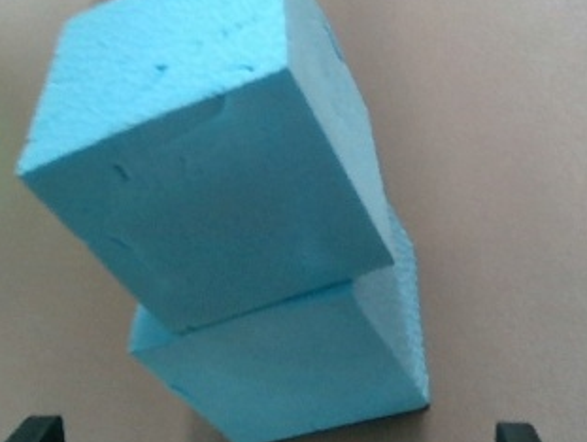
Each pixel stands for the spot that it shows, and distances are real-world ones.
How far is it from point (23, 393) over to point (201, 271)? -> 156 millimetres
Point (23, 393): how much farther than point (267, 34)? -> 150 millimetres
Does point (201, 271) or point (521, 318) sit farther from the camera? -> point (521, 318)
